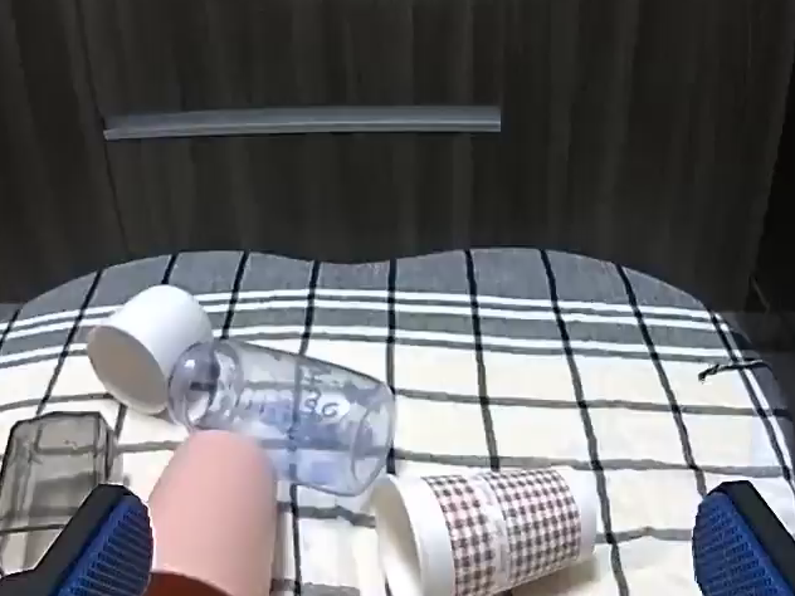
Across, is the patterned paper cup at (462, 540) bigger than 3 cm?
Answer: yes
